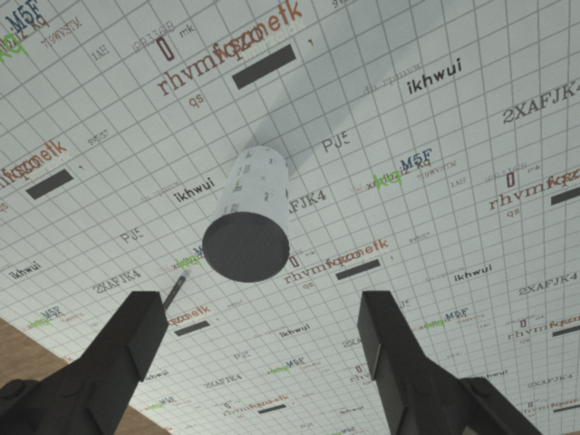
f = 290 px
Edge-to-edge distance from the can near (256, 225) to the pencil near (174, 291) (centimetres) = 14.4
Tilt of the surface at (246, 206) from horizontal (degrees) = 90
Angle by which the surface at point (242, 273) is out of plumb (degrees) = 90
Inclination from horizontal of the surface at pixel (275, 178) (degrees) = 90
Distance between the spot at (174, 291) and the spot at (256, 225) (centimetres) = 24.9
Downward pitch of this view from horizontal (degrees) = 59
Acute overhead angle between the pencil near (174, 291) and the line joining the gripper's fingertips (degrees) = 57
